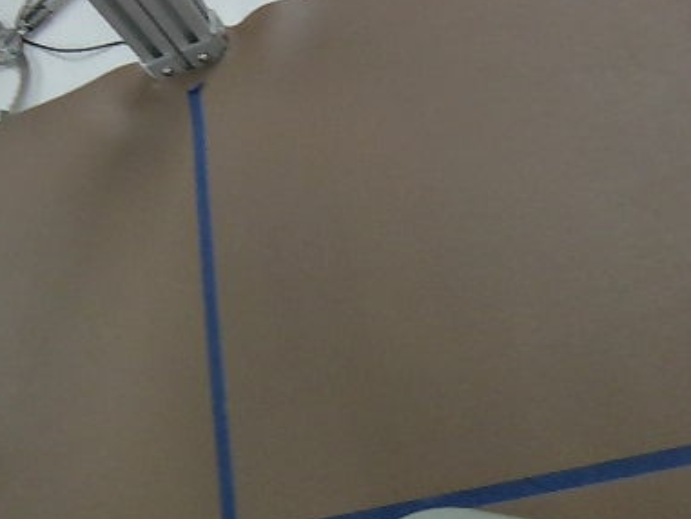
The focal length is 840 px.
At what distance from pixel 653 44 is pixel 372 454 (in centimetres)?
31.0

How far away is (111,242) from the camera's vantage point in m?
0.628

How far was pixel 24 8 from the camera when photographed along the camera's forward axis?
937 millimetres

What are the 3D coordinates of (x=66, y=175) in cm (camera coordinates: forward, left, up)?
(67.2, 23.0, 7.0)

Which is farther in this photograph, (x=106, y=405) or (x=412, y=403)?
(x=106, y=405)

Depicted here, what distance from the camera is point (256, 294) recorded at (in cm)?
56.8

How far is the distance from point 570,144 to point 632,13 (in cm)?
10.0

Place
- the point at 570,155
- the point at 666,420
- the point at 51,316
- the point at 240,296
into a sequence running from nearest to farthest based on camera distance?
1. the point at 666,420
2. the point at 570,155
3. the point at 240,296
4. the point at 51,316

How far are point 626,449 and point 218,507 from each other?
0.791 ft

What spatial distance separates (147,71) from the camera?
2.244 feet

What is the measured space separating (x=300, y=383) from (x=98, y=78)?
340mm

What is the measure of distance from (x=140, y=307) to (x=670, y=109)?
37.3 centimetres

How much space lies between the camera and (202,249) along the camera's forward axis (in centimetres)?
59.7

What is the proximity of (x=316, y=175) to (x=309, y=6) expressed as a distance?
0.500ft

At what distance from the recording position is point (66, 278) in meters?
0.629

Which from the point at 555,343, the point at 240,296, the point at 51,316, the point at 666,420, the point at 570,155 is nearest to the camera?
the point at 666,420

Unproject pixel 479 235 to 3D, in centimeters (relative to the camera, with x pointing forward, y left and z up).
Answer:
(53.3, -8.3, 1.5)

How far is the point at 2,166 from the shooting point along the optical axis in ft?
2.300

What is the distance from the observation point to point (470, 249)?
53.1 centimetres

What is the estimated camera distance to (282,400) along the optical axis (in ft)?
1.750

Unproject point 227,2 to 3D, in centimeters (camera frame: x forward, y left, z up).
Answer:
(83.2, 11.8, 25.8)

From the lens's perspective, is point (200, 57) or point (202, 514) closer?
point (202, 514)

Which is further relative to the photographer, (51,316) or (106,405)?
(51,316)
